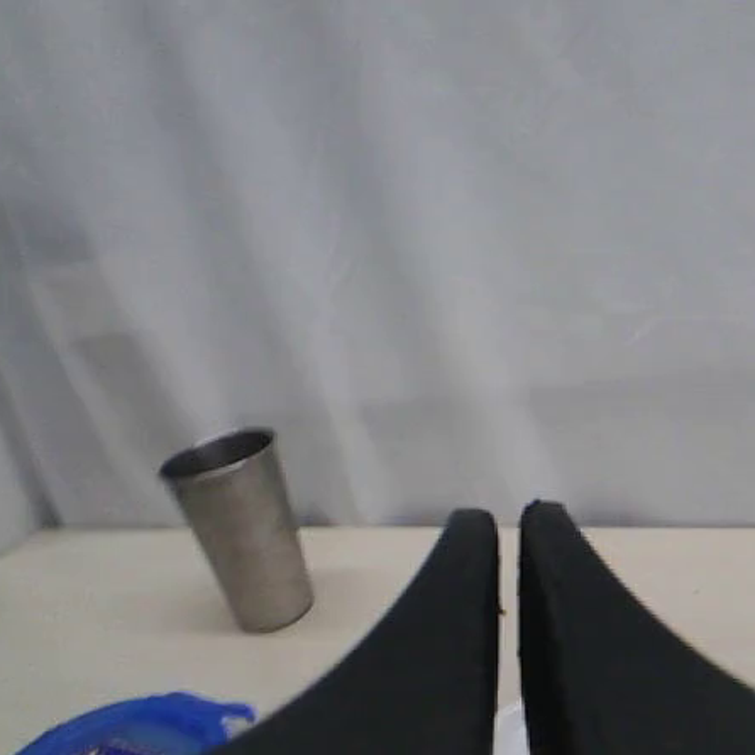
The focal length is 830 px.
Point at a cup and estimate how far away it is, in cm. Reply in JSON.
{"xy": [246, 529], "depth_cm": 63.7}
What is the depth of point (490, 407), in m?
0.680
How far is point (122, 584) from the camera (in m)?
0.786
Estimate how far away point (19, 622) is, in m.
0.758
